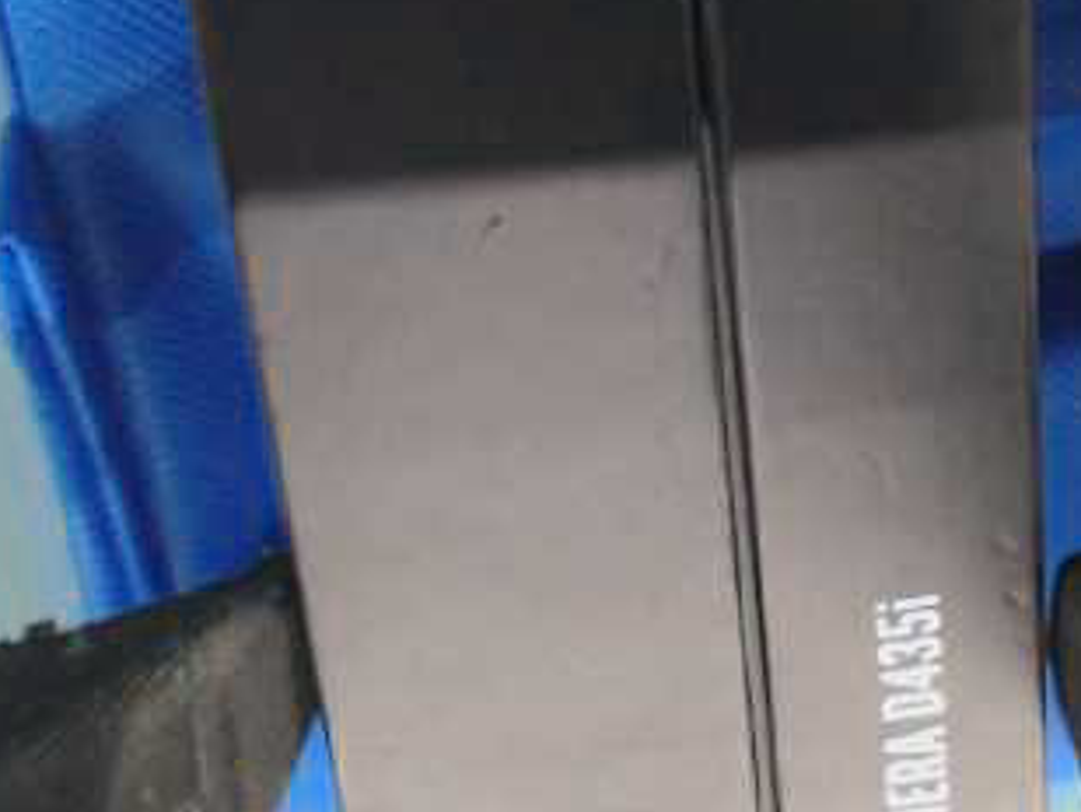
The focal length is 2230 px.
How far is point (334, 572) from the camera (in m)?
0.151
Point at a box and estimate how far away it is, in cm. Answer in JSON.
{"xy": [592, 211], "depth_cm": 13.9}
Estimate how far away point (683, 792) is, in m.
0.161
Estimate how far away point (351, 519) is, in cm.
14.9
